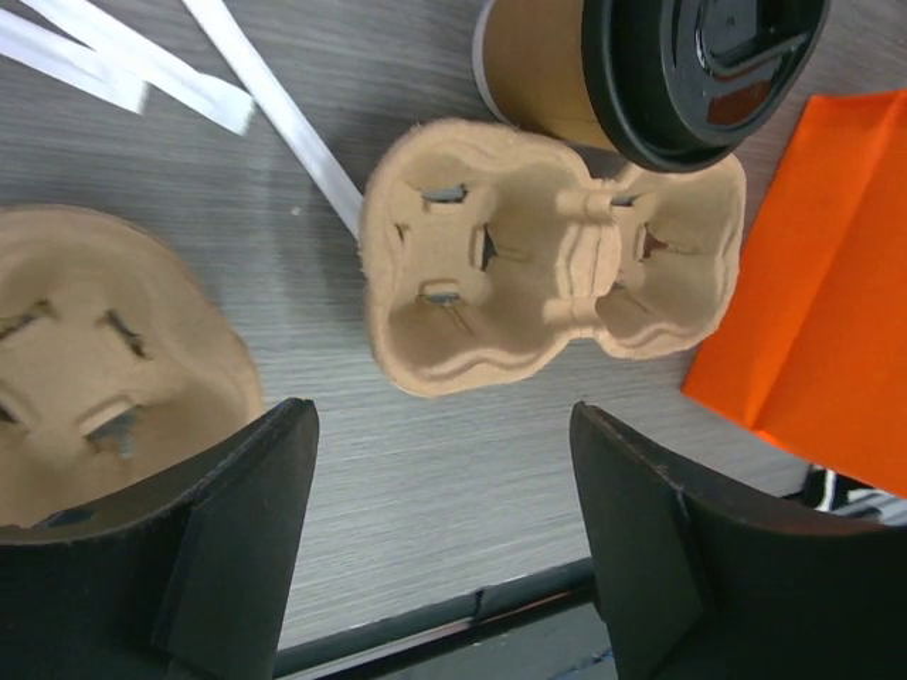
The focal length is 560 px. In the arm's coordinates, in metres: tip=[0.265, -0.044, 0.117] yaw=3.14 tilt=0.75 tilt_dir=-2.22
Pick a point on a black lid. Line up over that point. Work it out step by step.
Black lid: at (688, 77)
Going straight down, the gripper lands at: (323, 321)
Offset right in the image ~ 0.081 m
Offset up in the image ~ 0.088 m
Image right, in the arm's axes = (cos(yaw), sin(yaw)) = (cos(3.14), sin(3.14)) = (-1.000, 0.002)
Image up, in the arm's axes = (-sin(yaw), cos(yaw)) = (-0.002, -1.000)
Move = offset right * image right + offset up * image up = 0.081 * (-1.000, 0.002) + 0.088 * (-0.002, -1.000) = (-0.081, -0.088) m
New position = tip + move = (0.265, -0.044) + (-0.081, -0.088) = (0.184, -0.132) m
Distance to move = sqrt((-0.081)**2 + (-0.088)**2) = 0.120 m
Already lined up (within 0.02 m)? 0.120 >= 0.02, so no
